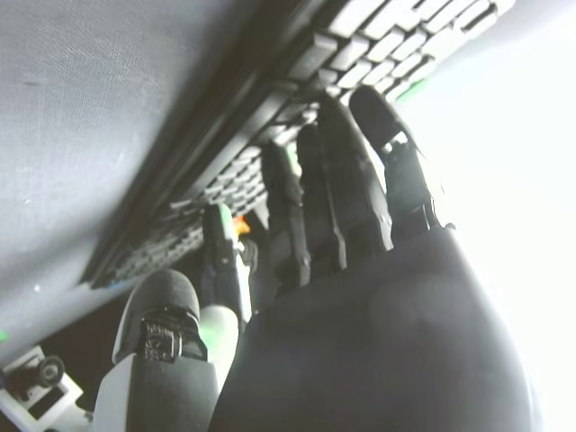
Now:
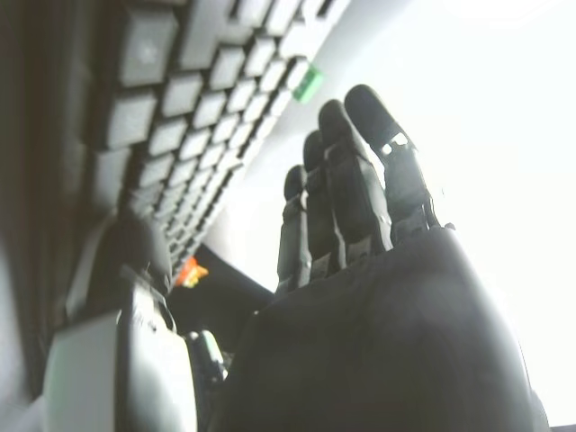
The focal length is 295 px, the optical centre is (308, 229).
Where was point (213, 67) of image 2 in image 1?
[379, 41]
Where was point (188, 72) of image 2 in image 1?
[365, 38]
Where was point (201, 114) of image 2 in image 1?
[347, 76]
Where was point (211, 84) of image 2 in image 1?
[368, 55]
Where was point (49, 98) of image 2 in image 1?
[276, 23]
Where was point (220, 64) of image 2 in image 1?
[386, 40]
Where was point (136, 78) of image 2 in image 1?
[337, 29]
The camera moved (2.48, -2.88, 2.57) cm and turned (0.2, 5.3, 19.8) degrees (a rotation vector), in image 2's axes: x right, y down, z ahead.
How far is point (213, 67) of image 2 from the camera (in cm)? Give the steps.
Same point in image 1: (379, 41)
Lens distortion: small
Without the rotation = (379, 41) rotated by (-0.2, -5.3, -19.8) degrees = (285, 36)
Parallax in x = 285 - 213 = 72 px
Pixels from centre = 285 - 308 = -23 px
Depth = (focal length * move right - pixels from centre * move ahead) / parallax = (295 * 2.48 - (-23) * 2.57) / 72 = (731.6 - (-59.11)) / 72 = 790.71 / 72 = 11.0 cm
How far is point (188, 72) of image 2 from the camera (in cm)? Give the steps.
Same point in image 1: (365, 38)
Lens distortion: small
Without the rotation = (365, 38) rotated by (-0.2, -5.3, -19.8) degrees = (270, 37)
Parallax in x = 270 - 188 = 82 px
Pixels from centre = 270 - 308 = -38 px
Depth = (focal length * move right - pixels from centre * move ahead) / parallax = (295 * 2.48 - (-38) * 2.57) / 82 = (731.6 - (-97.66)) / 82 = 829.26 / 82 = 10.1 cm
